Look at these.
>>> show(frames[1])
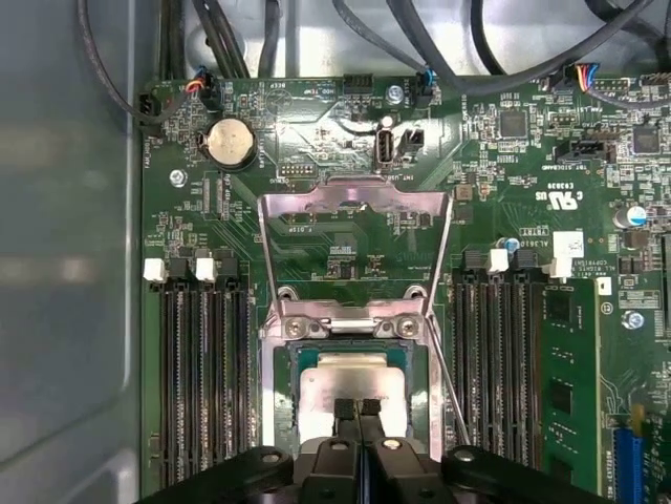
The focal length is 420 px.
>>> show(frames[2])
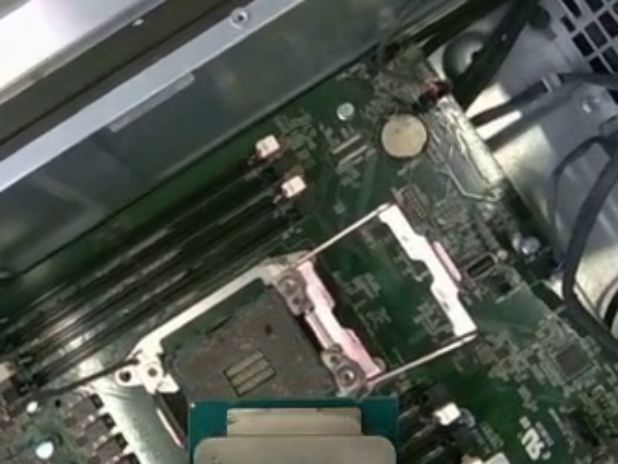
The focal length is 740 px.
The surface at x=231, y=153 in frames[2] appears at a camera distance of 0.33 m.
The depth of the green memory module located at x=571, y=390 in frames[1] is 0.15 m.
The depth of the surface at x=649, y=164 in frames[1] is 0.18 m.
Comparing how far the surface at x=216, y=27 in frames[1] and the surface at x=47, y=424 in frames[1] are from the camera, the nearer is the surface at x=47, y=424 in frames[1].
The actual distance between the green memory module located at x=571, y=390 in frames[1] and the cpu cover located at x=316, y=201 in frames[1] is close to 0.12 m.
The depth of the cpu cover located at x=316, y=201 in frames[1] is 0.18 m.
